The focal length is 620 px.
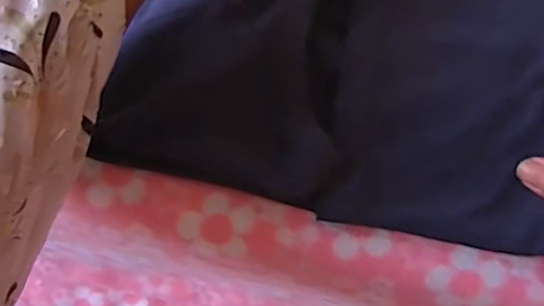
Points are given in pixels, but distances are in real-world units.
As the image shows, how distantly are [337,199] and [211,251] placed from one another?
80 millimetres

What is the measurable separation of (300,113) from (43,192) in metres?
0.152

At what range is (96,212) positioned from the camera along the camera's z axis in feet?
1.185

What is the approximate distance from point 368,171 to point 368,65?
72 millimetres

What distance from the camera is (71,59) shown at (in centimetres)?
28.6

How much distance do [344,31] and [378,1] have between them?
0.035m

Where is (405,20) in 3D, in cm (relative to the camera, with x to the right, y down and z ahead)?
(8.7, -8.5, 40.7)

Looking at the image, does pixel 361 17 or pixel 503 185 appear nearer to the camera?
pixel 503 185

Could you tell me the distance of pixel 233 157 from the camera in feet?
1.156

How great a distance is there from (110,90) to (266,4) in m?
0.113

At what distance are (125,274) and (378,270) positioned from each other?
10.90 inches

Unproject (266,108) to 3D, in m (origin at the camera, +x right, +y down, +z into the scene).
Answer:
(-0.003, -0.025, 0.366)

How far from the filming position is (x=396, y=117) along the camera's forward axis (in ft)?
1.241

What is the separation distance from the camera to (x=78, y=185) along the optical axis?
358mm

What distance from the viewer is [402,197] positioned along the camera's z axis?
1.164ft

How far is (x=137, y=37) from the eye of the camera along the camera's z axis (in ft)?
1.230

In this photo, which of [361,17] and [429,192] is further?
[361,17]

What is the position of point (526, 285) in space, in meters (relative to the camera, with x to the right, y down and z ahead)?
(0.143, 0.075, 0.345)

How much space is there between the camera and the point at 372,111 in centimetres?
37.7

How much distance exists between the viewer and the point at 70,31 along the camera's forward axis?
0.934 feet
